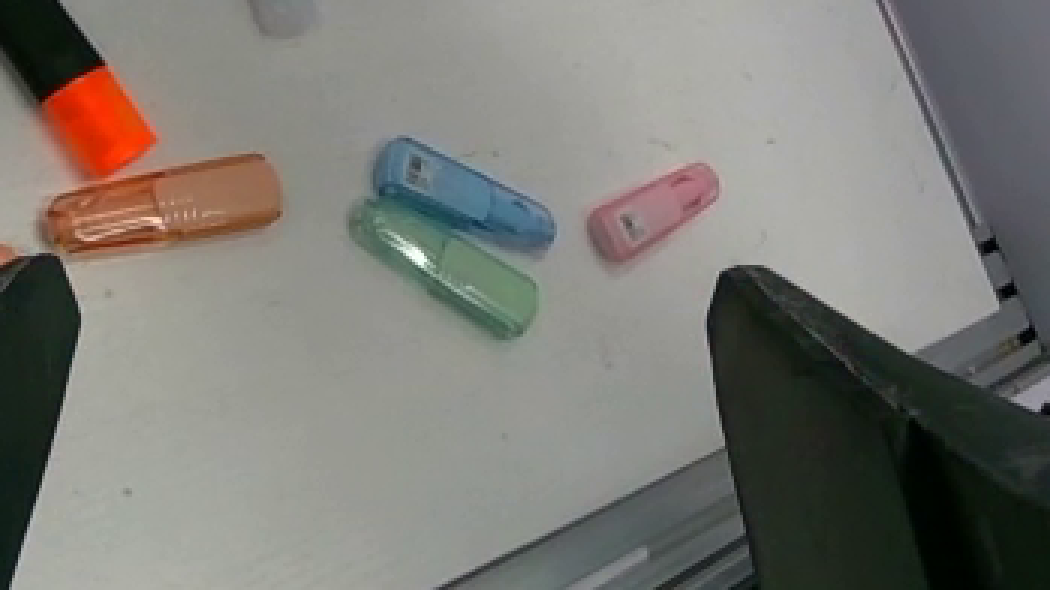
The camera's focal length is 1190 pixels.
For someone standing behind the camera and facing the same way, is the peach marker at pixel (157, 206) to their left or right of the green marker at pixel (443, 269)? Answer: Left
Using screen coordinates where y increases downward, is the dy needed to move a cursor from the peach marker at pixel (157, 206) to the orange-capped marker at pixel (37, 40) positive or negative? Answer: Negative
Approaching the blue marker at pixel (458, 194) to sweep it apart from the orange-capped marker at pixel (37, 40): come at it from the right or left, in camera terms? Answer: Left
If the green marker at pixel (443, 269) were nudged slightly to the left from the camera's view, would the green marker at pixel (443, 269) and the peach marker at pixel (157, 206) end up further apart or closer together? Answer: Closer together
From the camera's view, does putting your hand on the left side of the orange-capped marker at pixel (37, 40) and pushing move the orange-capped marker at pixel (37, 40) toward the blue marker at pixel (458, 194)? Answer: Yes
